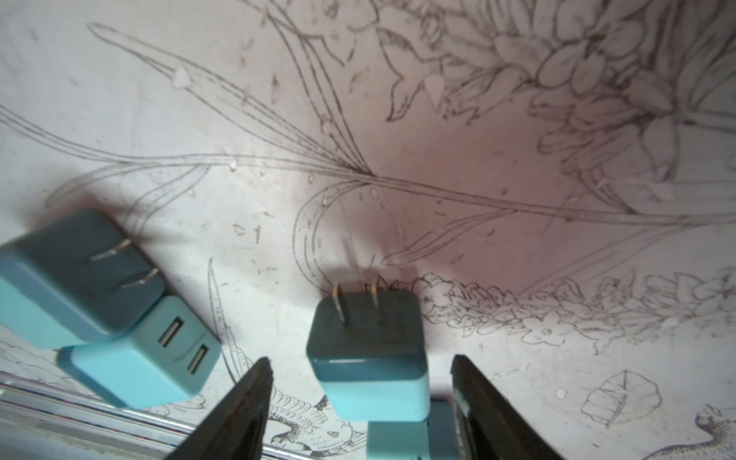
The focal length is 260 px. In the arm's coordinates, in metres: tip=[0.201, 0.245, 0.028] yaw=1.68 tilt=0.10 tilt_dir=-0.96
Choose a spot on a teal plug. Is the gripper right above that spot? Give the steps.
Teal plug: pixel (149, 368)
Going straight down, the gripper lands at: (364, 373)
Offset right in the picture ≈ -0.084 m
Offset up in the picture ≈ -0.004 m
Picture right, in the arm's axes = (cos(yaw), sin(yaw)) = (cos(1.68), sin(1.68)) = (-0.109, 0.994)
Picture up, in the arm's axes = (-sin(yaw), cos(yaw)) = (-0.994, -0.109)
Move = offset right × picture right + offset up × picture up = -0.084 × (-0.109, 0.994) + (-0.004) × (-0.994, -0.109) = (0.013, -0.083) m
Target = tip + move = (0.201, 0.245) + (0.013, -0.083) = (0.214, 0.162) m
Distance to move = √(0.013² + (-0.083)²) = 0.084 m
Lined up (within 0.02 m)? 0.084 ≥ 0.02, so no
